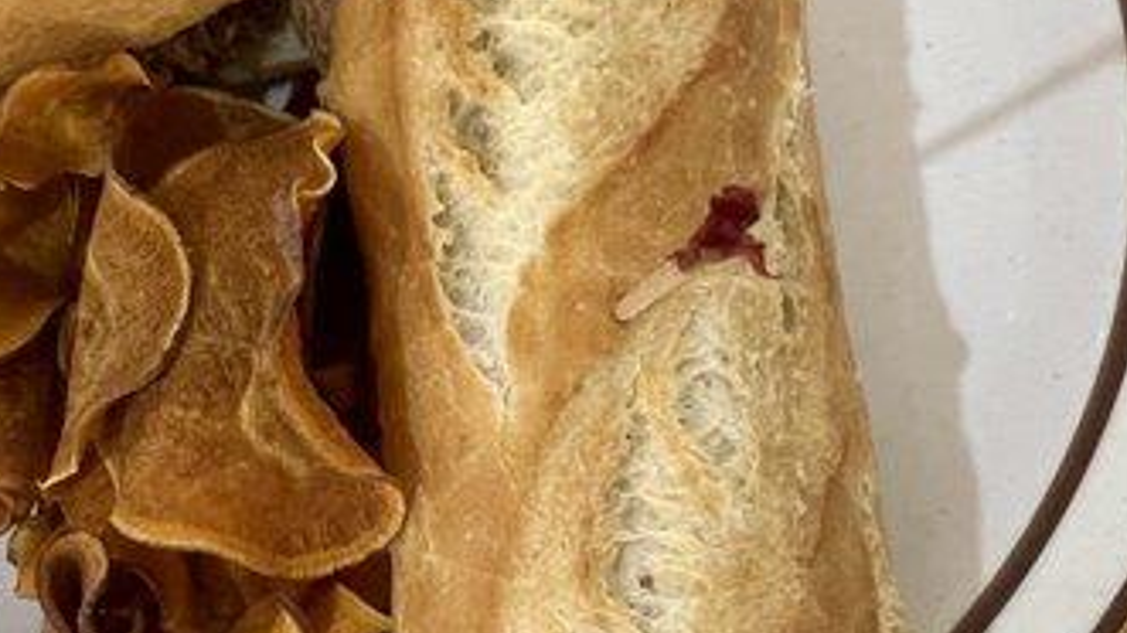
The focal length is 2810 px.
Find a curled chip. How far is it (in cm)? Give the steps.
Location: (246, 382)
Endpoints: (243, 141), (253, 570)
Apparent size = sqrt((253 - 243)^2 + (570 - 141)^2) = 429 px
Actual size ≈ 6.9 cm
Depth = focal length * actual size / apparent size = 2810 * 6.9 / 429 = 45.2 cm
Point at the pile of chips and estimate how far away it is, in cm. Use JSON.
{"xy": [97, 382], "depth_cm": 45.5}
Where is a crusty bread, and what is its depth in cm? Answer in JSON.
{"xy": [604, 440], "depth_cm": 41.3}
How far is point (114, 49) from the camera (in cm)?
46.9
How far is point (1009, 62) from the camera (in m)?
0.46
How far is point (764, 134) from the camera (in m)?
0.42
